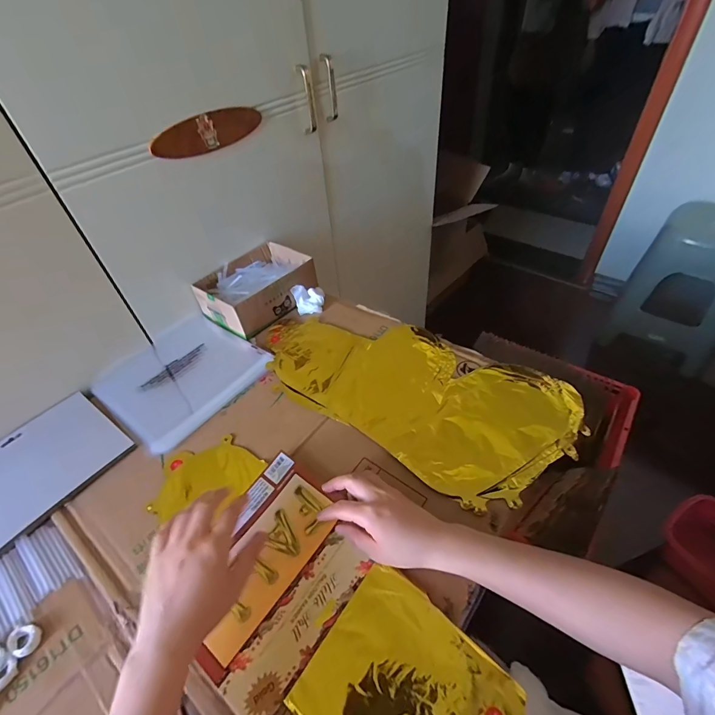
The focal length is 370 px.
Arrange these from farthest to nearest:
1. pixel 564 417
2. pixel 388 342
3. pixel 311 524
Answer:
pixel 388 342
pixel 564 417
pixel 311 524

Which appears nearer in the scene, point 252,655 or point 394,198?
point 252,655

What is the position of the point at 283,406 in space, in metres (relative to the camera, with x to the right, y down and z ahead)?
(-0.104, 0.069, 0.528)

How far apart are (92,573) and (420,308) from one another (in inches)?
50.34

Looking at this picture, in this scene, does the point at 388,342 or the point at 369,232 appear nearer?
the point at 388,342

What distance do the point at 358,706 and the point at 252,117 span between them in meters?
0.778

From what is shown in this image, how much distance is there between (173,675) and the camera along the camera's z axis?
27.5 cm

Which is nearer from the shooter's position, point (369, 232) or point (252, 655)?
point (252, 655)

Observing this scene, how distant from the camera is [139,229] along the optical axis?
611 millimetres

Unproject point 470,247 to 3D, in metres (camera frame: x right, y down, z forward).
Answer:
(0.489, -0.476, 1.630)

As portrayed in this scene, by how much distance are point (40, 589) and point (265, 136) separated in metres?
0.706

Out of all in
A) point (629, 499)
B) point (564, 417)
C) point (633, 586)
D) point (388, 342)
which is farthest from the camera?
point (629, 499)

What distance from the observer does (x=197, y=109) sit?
60.2 cm

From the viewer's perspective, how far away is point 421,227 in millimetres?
1307

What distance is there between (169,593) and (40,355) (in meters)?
0.428

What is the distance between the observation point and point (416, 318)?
4.934ft

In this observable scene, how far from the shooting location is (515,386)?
0.519 metres

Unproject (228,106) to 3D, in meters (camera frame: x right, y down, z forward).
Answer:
(-0.211, -0.411, 0.613)

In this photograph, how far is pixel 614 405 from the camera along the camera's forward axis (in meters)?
0.821

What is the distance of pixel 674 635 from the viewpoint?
0.290 metres

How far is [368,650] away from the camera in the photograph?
1.101ft

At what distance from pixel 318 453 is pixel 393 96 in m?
1.102

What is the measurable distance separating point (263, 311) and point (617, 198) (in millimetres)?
1665
